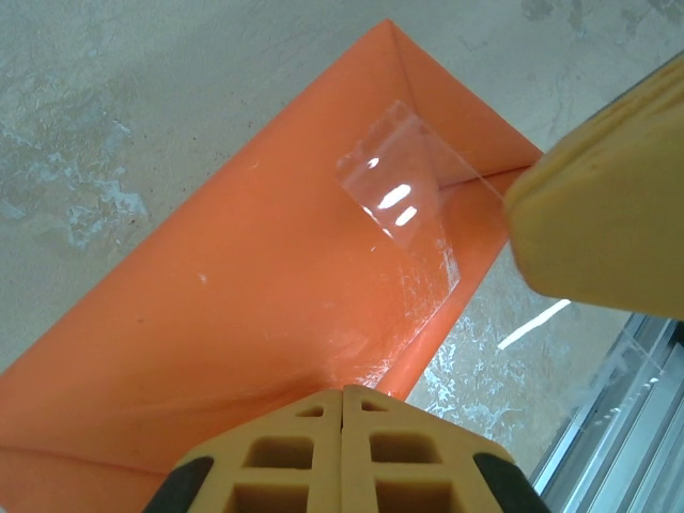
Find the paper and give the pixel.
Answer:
[246, 299]

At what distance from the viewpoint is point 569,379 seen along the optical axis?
12.02 inches

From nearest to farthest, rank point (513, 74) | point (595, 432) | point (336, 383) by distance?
1. point (336, 383)
2. point (595, 432)
3. point (513, 74)

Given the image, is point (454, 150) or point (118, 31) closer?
point (454, 150)

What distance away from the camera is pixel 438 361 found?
27.3 centimetres

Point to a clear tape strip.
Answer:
[401,214]

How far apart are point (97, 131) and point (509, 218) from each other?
0.769 feet

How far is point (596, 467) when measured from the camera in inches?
11.82

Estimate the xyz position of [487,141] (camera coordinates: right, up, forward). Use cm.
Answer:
(4.1, 3.1, 11.4)

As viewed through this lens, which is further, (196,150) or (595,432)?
(595,432)

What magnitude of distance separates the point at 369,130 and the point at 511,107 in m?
0.27

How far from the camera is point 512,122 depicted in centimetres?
32.9

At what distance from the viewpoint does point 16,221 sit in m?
0.21

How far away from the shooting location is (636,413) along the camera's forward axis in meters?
0.32

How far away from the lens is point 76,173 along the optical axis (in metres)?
0.22

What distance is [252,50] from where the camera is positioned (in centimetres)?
26.6

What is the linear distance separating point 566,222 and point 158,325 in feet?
0.25

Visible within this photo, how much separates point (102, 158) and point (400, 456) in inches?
8.89

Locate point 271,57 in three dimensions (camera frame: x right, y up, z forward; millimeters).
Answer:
(-43, 128, 270)
